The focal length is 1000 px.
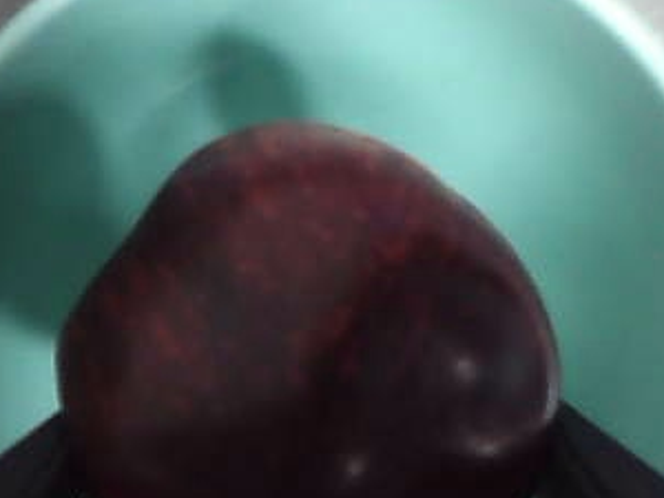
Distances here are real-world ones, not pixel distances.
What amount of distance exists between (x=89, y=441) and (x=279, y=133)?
40 millimetres

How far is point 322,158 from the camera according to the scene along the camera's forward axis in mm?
111

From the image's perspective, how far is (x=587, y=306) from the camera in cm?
17.2

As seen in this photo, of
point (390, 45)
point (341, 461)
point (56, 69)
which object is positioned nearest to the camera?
point (341, 461)

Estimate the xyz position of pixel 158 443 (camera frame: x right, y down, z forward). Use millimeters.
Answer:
(-17, 19, 100)

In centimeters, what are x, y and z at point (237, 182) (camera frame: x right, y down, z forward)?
(-1.0, -0.7, 10.9)

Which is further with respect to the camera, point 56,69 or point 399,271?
point 56,69

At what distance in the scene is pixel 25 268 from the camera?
16.1cm

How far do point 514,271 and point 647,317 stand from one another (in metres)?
0.057

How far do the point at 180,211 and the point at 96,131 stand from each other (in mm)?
60

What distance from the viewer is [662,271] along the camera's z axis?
0.157 meters

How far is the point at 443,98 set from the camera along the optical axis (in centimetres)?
17.4

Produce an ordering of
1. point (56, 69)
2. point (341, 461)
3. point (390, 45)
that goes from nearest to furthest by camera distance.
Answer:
1. point (341, 461)
2. point (56, 69)
3. point (390, 45)

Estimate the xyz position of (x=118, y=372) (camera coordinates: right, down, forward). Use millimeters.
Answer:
(-22, 13, 103)

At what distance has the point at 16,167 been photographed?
0.150 m

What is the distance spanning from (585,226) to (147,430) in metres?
0.095

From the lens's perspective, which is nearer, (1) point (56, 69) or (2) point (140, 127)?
(1) point (56, 69)

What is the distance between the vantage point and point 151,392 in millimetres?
101

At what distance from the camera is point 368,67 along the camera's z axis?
17.2cm

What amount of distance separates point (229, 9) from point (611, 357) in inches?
3.30

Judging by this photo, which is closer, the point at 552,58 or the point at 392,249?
the point at 392,249

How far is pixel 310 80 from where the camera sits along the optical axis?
0.175m

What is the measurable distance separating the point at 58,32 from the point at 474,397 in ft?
0.252
